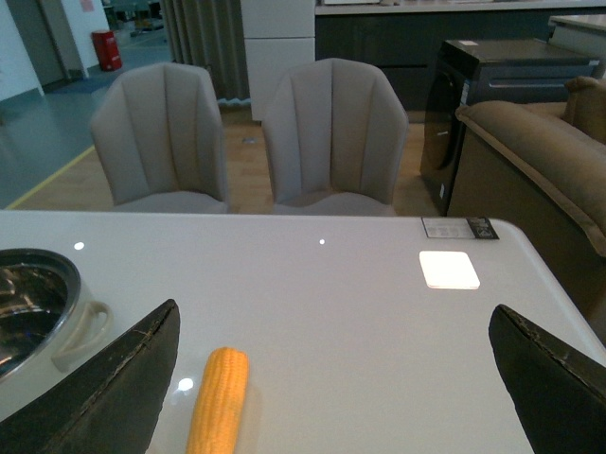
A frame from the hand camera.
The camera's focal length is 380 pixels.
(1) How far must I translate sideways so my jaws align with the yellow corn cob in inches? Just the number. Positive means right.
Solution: -3.8
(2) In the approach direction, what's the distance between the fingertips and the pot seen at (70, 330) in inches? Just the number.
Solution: 7.8
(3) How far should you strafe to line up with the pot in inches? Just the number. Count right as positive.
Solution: -9.5
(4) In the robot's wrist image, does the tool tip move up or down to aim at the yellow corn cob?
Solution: down
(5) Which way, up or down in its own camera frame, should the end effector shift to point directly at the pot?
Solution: down
